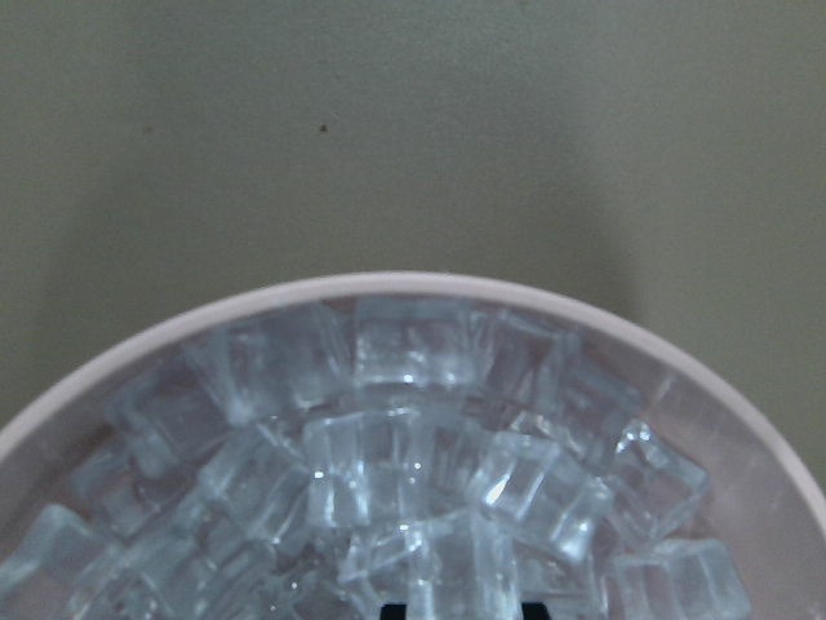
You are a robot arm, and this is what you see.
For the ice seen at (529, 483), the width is 4cm.
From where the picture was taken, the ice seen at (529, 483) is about 16cm away.
